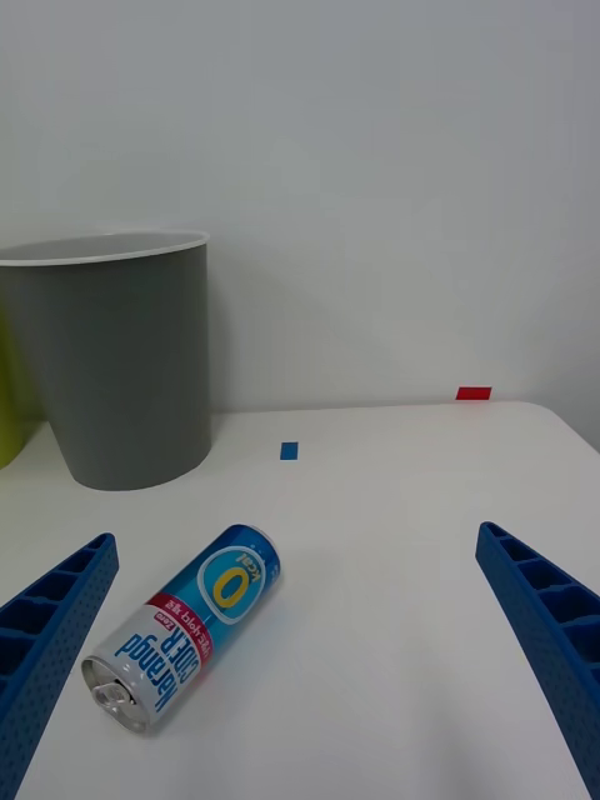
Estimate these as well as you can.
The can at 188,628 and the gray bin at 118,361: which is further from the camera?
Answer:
gray bin
